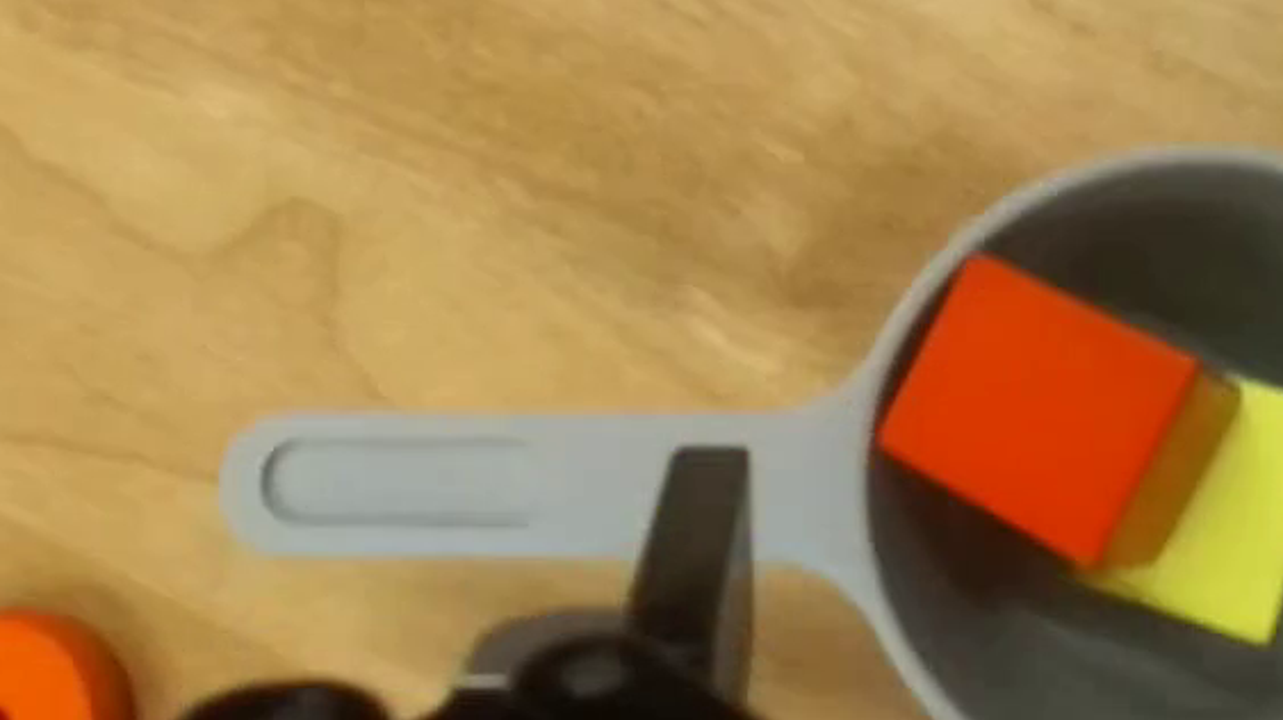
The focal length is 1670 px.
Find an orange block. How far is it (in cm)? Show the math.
Position in the image: (1051, 415)
Edge pixels: (1006, 519), (1108, 315)
Size in the image = √((1108 − 1006)² + (519 − 315)²) = 228 px
Actual size ≈ 2.7 cm
Distance = focal length × actual size ÷ size in the image = 1670 × 2.7 ÷ 228 = 19.8 cm
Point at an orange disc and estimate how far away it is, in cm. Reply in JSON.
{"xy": [10, 712], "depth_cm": 26.9}
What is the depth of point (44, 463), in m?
0.283
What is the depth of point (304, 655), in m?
0.274
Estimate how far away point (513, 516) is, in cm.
21.3
